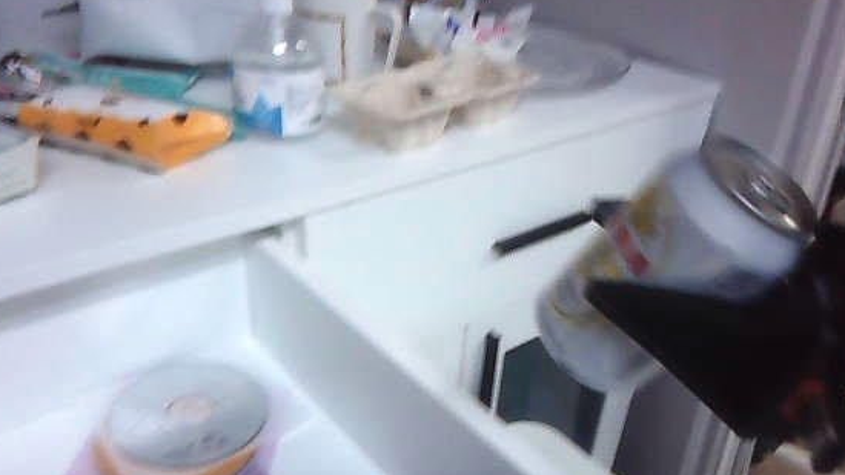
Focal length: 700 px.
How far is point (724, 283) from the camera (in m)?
0.26
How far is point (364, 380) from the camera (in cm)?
49.9
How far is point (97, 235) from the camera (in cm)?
48.8
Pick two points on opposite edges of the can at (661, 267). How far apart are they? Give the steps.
Physical span ~ 12.4 cm
Edges: (549, 352), (786, 174)
Apparent span = sqrt((786 - 549)**2 + (352 - 174)**2) = 296 px
